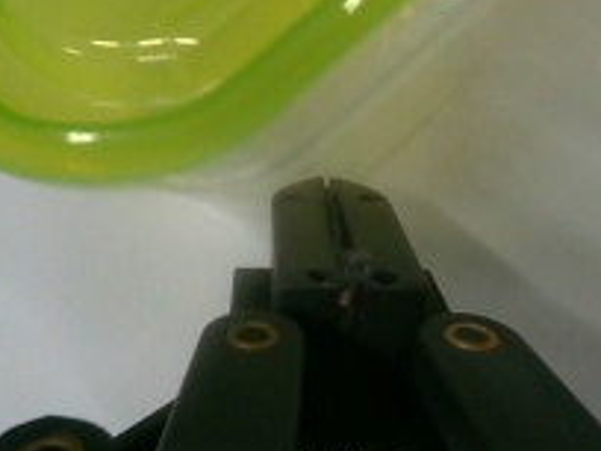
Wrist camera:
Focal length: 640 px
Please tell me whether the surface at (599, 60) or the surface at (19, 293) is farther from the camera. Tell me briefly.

Probably the surface at (19, 293).

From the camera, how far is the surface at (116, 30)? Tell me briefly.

It's 0.164 m away.

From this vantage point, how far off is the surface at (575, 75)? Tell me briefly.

Approximately 0.122 m.

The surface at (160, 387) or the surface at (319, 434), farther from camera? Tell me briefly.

The surface at (160, 387).

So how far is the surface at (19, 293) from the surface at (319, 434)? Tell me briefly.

Looks like 0.096 m.

